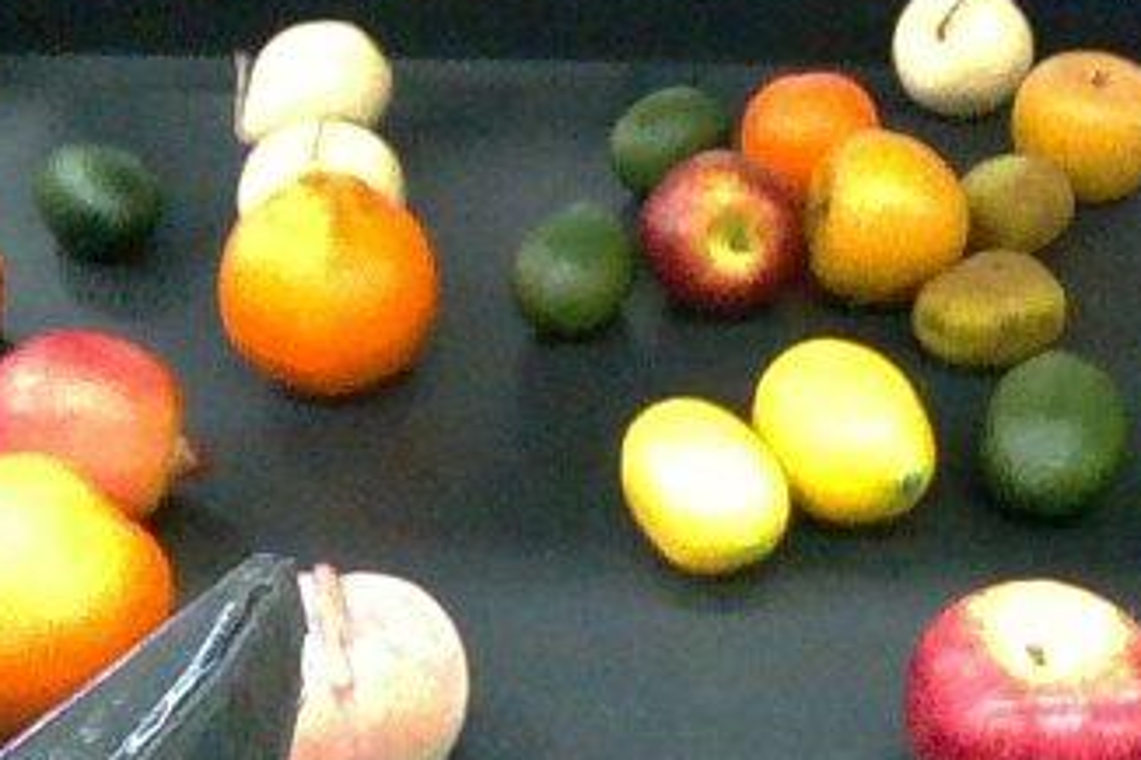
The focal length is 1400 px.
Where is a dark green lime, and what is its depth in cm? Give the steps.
Position in the image: (1051, 436)
Endpoints: (981, 436), (1125, 436)
Size in the image = 1125 - 981 = 144 px
Physical size: about 5.9 cm
Depth = focal length * physical size / size in the image = 1400 * 5.9 / 144 = 57.4 cm
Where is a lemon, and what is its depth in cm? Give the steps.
Position in the image: (845, 429)
Endpoints: (800, 345), (898, 519)
Size in the image = sqrt((898 - 800)^2 + (519 - 345)^2) = 200 px
Physical size: about 8.6 cm
Depth = focal length * physical size / size in the image = 1400 * 8.6 / 200 = 60.2 cm
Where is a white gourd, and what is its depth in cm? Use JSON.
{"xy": [372, 695], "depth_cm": 42.3}
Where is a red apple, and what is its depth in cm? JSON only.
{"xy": [1037, 723], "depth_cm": 40.6}
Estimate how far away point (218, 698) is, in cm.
8.4
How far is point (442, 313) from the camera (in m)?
0.723
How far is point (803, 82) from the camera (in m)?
0.823
